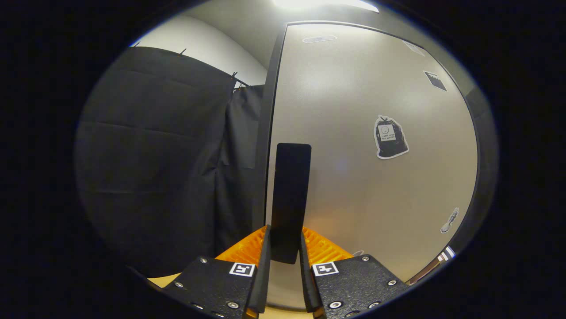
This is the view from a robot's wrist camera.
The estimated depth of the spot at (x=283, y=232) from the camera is 0.12 m.
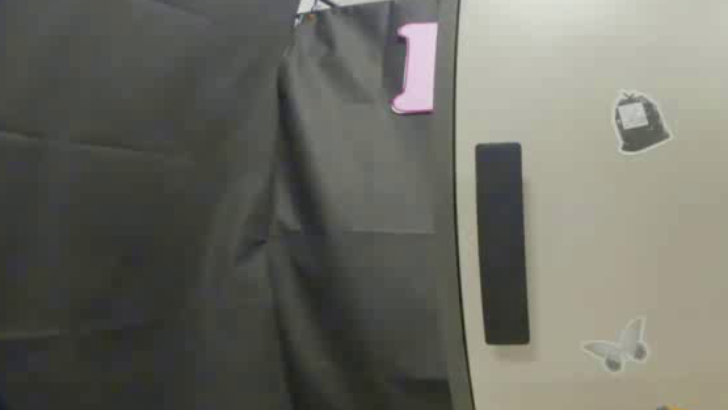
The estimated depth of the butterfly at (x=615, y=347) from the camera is 0.25 m.
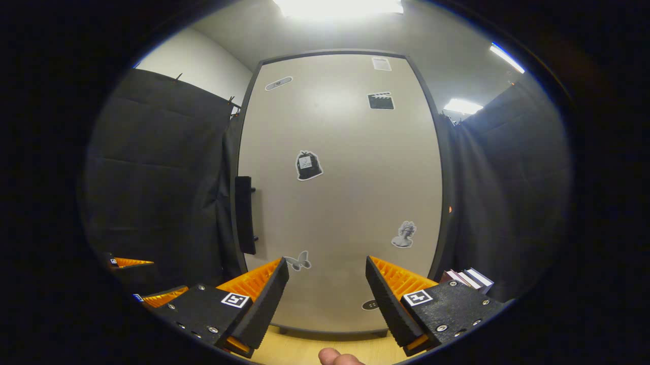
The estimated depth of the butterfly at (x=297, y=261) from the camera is 0.26 m.
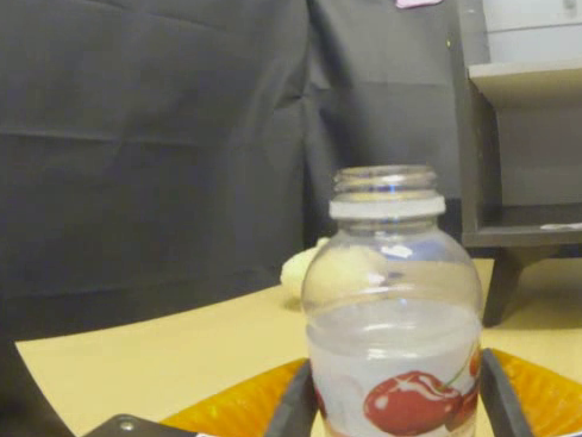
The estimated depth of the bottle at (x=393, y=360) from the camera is 0.10 m.
